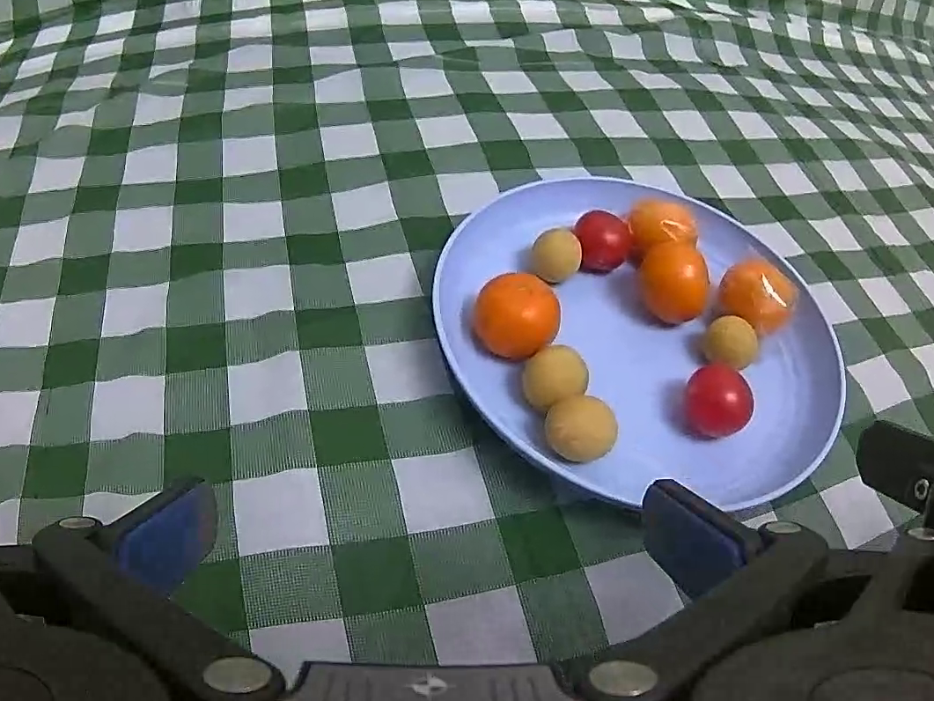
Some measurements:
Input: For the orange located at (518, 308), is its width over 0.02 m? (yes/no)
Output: Yes
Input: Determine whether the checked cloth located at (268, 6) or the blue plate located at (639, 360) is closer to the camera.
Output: The blue plate
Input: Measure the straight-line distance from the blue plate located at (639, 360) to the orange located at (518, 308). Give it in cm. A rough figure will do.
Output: About 7 cm
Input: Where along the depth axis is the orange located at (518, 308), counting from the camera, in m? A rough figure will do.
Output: About 0.27 m
